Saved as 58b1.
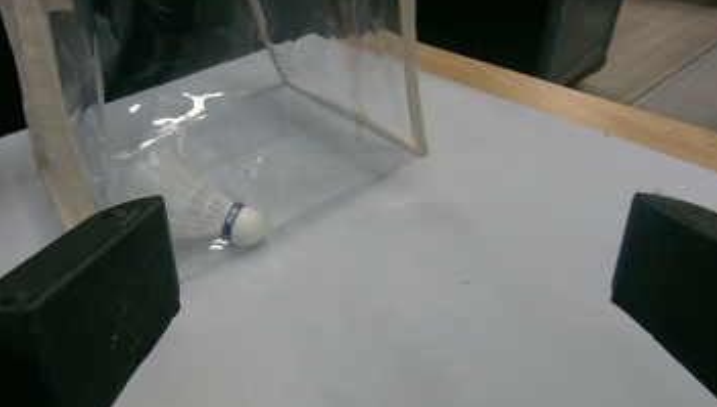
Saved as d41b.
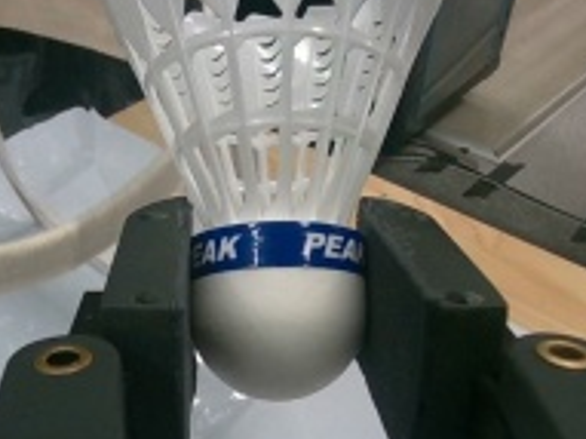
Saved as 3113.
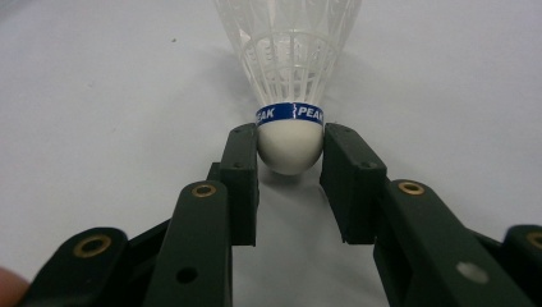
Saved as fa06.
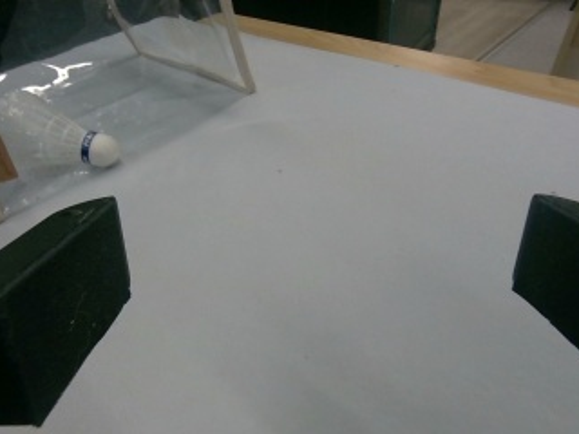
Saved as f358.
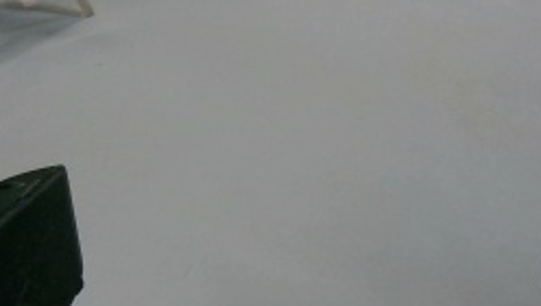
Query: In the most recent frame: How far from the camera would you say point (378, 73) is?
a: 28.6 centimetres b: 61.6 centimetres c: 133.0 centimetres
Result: a
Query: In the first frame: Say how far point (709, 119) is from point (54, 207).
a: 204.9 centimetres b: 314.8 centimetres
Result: a
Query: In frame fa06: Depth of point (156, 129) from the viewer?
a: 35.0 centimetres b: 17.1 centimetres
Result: a
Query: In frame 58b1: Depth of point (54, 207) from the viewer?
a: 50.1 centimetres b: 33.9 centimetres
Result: b
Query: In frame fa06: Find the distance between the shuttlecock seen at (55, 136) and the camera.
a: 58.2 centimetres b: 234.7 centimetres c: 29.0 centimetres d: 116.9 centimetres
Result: c
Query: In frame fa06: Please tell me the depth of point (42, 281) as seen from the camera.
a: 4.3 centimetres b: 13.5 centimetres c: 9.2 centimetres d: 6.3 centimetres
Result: d
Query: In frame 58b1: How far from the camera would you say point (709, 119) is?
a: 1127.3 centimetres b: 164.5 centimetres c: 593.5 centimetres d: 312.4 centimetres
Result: b
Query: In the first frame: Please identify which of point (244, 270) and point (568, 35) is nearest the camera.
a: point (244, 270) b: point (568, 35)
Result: a
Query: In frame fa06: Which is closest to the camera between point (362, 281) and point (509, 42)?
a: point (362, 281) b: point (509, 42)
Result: a
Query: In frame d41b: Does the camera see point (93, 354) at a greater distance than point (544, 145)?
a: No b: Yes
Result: a
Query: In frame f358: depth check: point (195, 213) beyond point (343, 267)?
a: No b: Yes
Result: b
